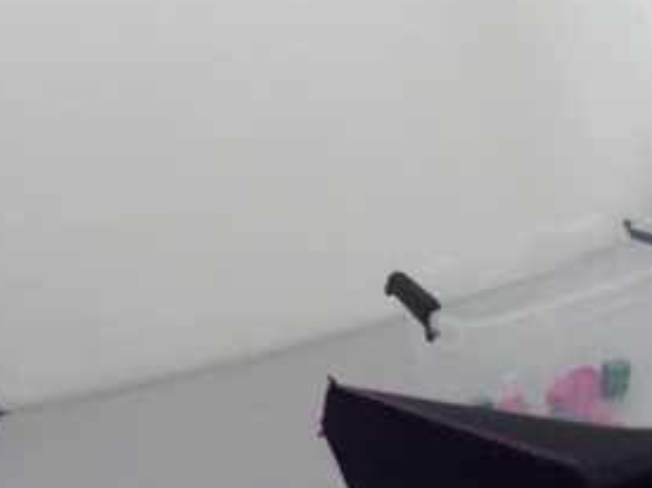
[INFO] distance camera to the spot at <107, 268>: 71.6 centimetres
[INFO] the spot at <261, 306> z distance from camera: 79.2 centimetres
[INFO] the spot at <261, 306> distance from the spot at <337, 76>: 35.9 centimetres
[INFO] distance from camera to the spot at <17, 335>: 68.9 centimetres
[INFO] the spot at <292, 86> to the spot at <375, 384> dist: 42.4 centimetres
[INFO] 3D dist the spot at <363, 27> to the spot at <107, 268>: 52.7 centimetres
